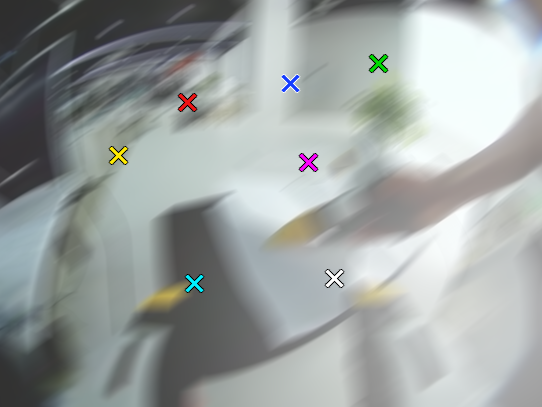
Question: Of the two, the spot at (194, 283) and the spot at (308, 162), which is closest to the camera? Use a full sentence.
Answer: For the spot at (194, 283) versus the spot at (308, 162), closer to the camera is the spot at (194, 283).

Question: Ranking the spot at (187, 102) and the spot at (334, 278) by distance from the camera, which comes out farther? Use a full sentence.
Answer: As for the spot at (187, 102) and the spot at (334, 278), the farther away is the spot at (187, 102).

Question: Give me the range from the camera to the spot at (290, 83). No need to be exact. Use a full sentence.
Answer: From where the picture was taken, the spot at (290, 83) is about 264cm away.

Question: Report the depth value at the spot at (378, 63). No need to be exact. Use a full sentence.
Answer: Relative to the camera, the spot at (378, 63) sits at a depth of 182cm.

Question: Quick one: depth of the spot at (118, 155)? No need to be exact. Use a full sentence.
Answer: The spot at (118, 155) has a depth from the camera of 239cm.

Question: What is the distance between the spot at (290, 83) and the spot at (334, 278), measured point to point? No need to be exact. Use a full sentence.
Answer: The actual distance between the spot at (290, 83) and the spot at (334, 278) is close to 314cm.

